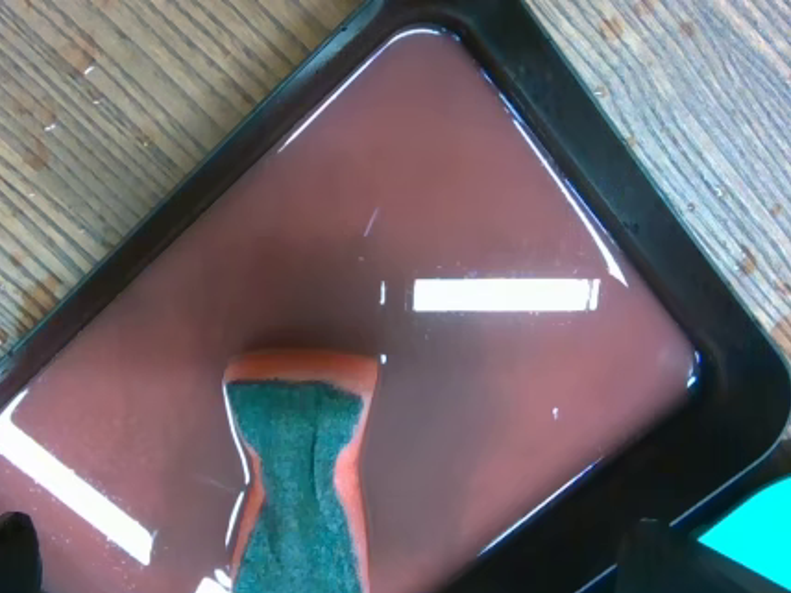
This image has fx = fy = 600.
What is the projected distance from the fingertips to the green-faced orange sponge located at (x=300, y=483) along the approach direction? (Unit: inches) That'd be 3 in.
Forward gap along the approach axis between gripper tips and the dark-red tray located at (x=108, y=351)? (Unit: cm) Approximately 12 cm.
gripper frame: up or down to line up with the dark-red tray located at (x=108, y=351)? Shift down.
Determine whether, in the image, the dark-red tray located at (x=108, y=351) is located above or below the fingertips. The dark-red tray located at (x=108, y=351) appears above the fingertips in the image.
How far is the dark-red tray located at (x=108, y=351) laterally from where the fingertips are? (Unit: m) Should be 0.08 m to the left.
